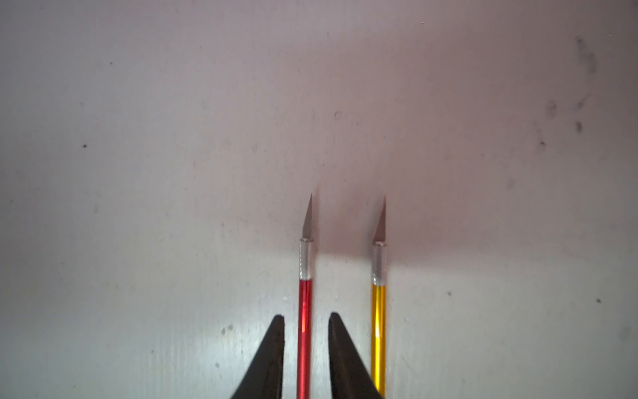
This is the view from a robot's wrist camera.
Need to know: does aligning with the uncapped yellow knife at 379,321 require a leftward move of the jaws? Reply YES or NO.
NO
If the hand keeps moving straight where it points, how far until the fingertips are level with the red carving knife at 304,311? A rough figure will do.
3cm
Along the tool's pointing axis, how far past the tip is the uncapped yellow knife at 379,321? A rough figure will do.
2cm
